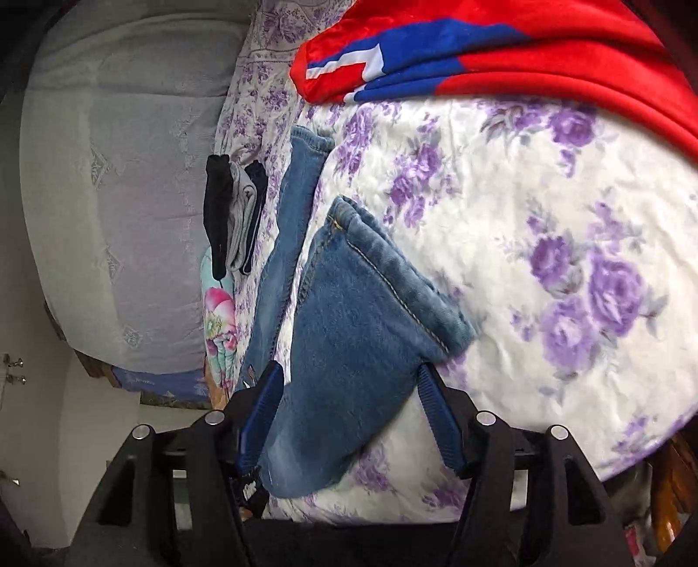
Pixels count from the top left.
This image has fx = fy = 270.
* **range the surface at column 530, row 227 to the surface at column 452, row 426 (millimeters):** 70
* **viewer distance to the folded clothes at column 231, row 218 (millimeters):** 543
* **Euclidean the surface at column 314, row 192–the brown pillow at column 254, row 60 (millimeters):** Can't see any brown pillow
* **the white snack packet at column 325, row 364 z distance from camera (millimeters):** White snack packet not found
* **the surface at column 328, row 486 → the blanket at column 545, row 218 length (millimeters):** 252
